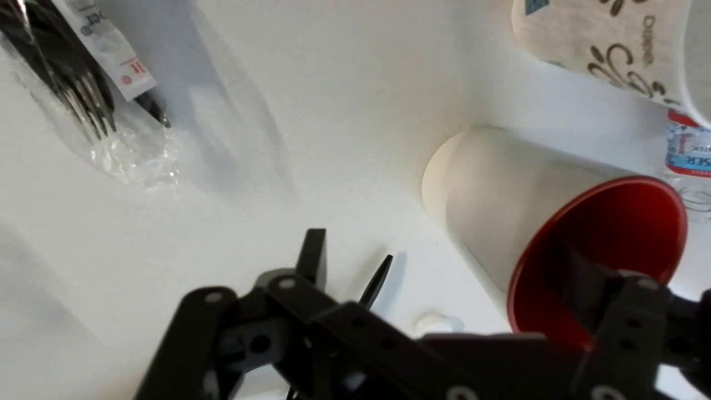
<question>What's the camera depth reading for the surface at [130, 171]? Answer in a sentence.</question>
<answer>Along the camera's viewing axis, the surface at [130, 171] is 19.3 cm out.</answer>
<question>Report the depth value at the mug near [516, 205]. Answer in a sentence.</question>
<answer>The mug near [516, 205] is at a depth of 17.0 cm.</answer>
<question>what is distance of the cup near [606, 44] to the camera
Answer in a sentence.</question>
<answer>The cup near [606, 44] is at a depth of 16.2 cm.</answer>
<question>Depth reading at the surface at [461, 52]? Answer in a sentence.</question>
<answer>Seen from the camera, the surface at [461, 52] lies at a depth of 22.6 cm.</answer>
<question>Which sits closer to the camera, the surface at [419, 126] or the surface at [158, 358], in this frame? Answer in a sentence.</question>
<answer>Of the surface at [158, 358] and the surface at [419, 126], the one nearer the lens is the surface at [158, 358].</answer>
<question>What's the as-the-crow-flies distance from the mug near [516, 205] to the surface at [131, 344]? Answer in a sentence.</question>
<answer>distance from the mug near [516, 205] to the surface at [131, 344] is roughly 23.6 cm</answer>
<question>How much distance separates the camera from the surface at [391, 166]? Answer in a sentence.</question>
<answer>The range from the camera to the surface at [391, 166] is 24.4 cm.</answer>
